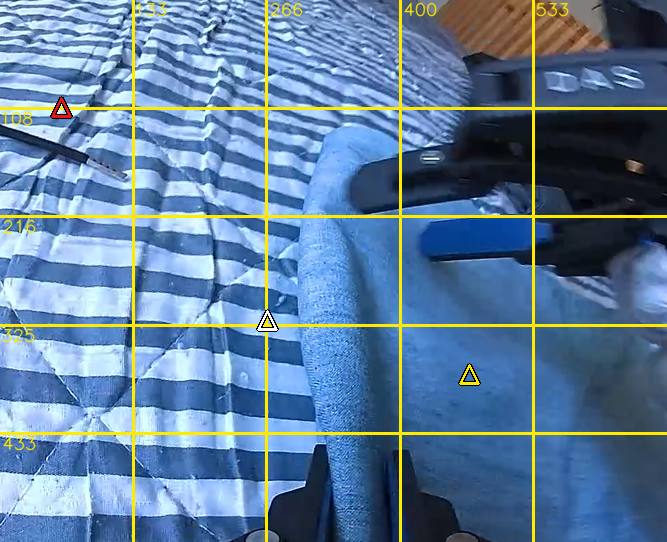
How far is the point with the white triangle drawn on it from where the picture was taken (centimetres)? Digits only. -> 16
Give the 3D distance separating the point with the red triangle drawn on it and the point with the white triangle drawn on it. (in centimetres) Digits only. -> 16
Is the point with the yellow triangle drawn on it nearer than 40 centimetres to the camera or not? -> yes
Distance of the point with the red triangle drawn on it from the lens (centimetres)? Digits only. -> 17
